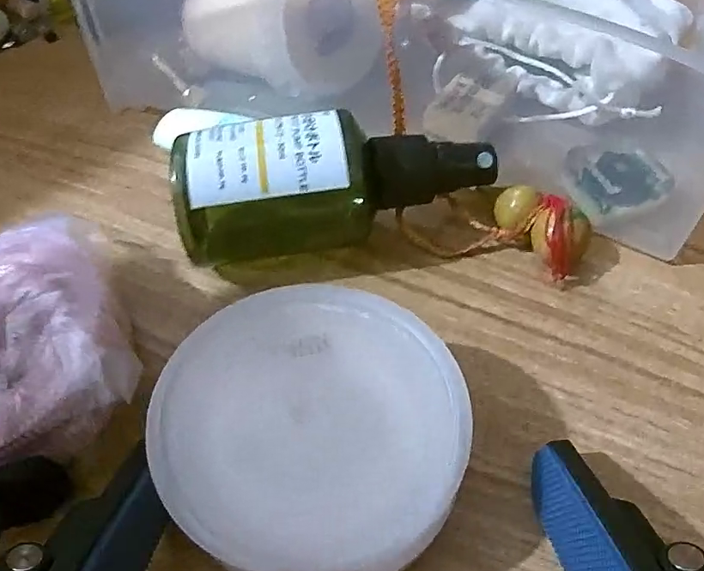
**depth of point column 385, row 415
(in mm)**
About 96 mm.

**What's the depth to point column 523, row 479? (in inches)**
About 4.5 in.

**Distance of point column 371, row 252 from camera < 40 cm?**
Yes.

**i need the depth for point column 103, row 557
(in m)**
About 0.070 m.

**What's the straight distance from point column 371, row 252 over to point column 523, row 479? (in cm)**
About 8.1 cm.

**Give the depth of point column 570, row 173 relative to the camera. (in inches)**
About 6.0 in.

